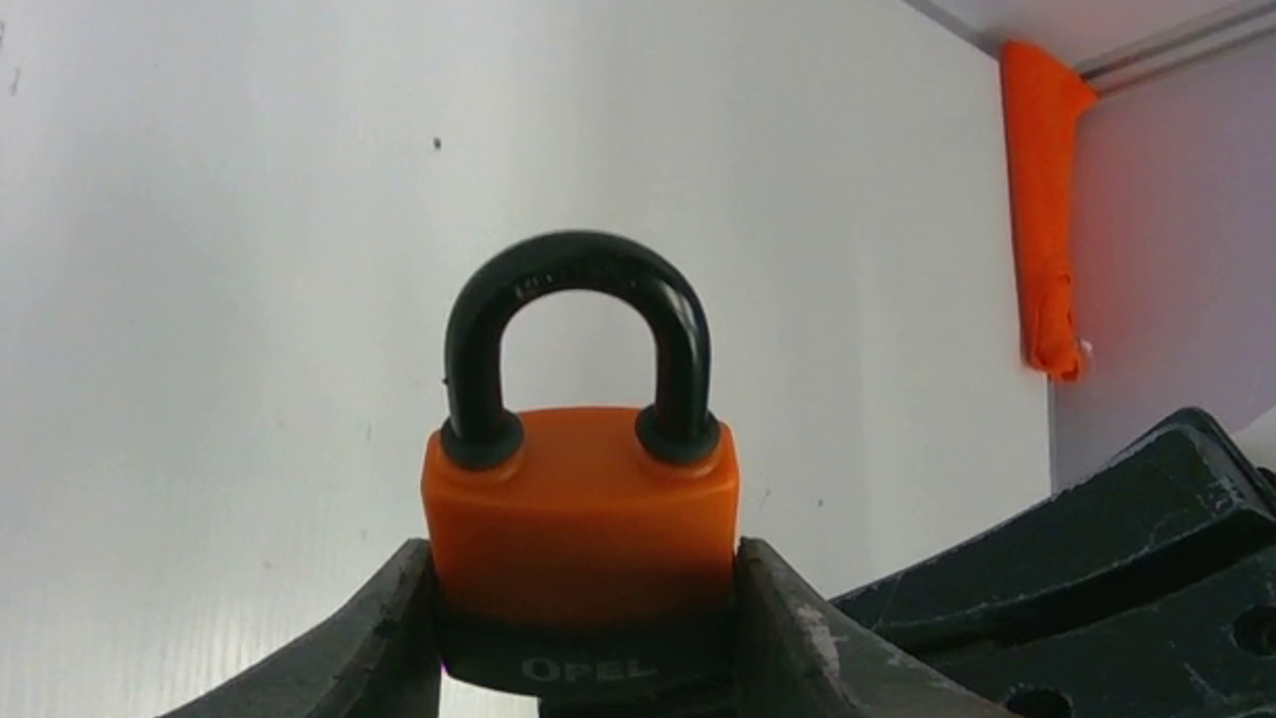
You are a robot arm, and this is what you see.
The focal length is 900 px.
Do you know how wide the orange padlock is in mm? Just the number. 42
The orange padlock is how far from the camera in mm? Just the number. 120
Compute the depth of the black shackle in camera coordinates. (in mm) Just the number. 108
